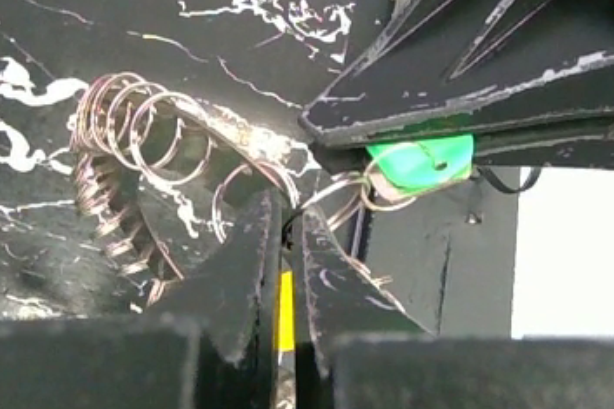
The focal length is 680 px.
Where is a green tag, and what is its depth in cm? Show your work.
Pixel: (418, 166)
Edges: (382, 170), (472, 160)
Apparent size = sqrt((472 - 382)**2 + (170 - 160)**2) = 91 px
Real size ~ 2.0 cm
Distance = focal length * real size / apparent size = 680 * 2.0 / 91 = 14.9 cm
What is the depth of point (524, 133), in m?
0.157
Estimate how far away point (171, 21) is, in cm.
45.1
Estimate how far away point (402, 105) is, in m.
0.159
